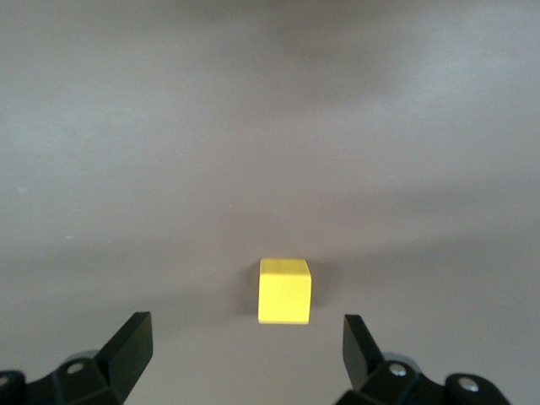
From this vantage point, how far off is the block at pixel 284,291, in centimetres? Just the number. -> 31
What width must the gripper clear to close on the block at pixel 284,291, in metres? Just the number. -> 0.05
